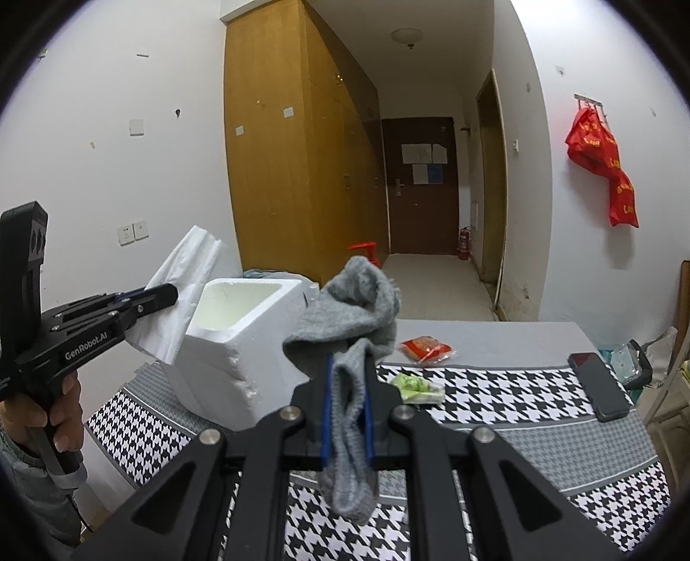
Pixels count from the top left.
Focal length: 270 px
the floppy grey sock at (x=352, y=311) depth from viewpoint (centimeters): 13.0
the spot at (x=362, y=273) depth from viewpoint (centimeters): 13.0
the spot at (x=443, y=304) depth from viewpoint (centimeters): 228.2
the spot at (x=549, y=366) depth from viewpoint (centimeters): 35.1
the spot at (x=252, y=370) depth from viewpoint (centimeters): 26.8
